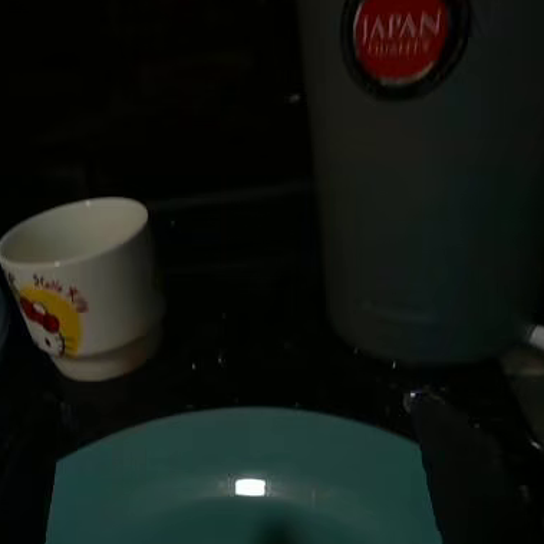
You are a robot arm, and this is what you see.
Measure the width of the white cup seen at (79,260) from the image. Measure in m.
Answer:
0.079
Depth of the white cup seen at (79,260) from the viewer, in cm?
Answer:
30.4
